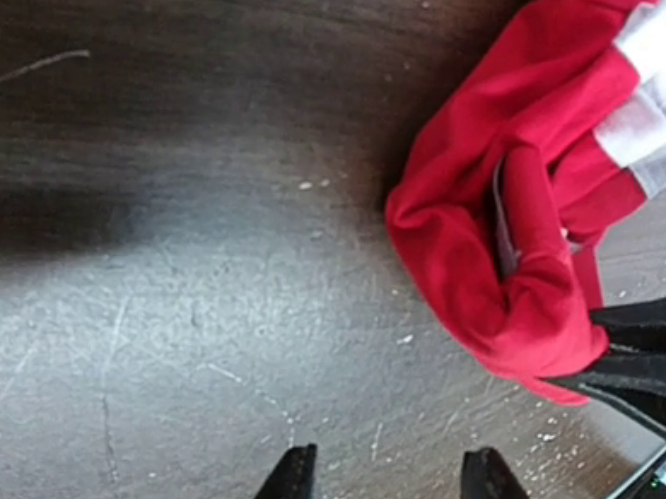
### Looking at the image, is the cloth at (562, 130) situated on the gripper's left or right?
Pretty sure it's right.

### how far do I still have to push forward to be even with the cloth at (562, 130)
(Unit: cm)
7.2 cm in the pointing direction.

